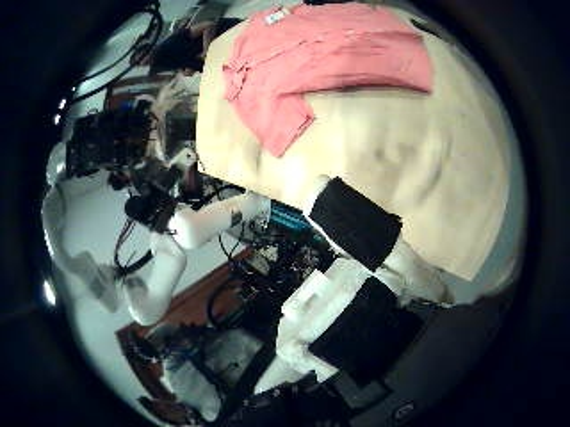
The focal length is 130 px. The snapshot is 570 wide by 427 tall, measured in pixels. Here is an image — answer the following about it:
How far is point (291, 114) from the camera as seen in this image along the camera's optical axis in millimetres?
295

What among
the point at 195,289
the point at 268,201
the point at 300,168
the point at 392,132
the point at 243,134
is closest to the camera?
the point at 392,132

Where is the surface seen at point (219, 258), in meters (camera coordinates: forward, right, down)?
(1.661, -0.816, 0.666)

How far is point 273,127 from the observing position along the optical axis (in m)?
0.33

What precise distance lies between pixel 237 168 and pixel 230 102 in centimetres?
24.9

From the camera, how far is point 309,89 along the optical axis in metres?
0.23

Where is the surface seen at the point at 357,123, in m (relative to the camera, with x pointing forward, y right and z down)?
(0.224, 0.160, -0.180)

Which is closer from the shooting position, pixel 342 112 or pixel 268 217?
pixel 342 112

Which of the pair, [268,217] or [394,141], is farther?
[268,217]

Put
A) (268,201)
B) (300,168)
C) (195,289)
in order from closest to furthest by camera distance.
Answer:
(300,168), (268,201), (195,289)

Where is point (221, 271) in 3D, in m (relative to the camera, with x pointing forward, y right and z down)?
(1.544, -0.750, 0.790)

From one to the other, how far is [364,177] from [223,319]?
77.9cm

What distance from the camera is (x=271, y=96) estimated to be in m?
0.29

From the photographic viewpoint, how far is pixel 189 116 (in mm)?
1015

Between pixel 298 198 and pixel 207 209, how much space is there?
0.26m

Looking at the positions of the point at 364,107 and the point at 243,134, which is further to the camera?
the point at 243,134

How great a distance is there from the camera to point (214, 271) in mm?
1507

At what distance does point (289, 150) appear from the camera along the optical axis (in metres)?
0.34

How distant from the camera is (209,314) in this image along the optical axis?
46.8 cm

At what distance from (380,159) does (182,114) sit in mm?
1604

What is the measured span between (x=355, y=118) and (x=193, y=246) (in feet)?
1.57

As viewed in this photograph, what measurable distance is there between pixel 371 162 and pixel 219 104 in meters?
0.56

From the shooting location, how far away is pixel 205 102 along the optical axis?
461mm
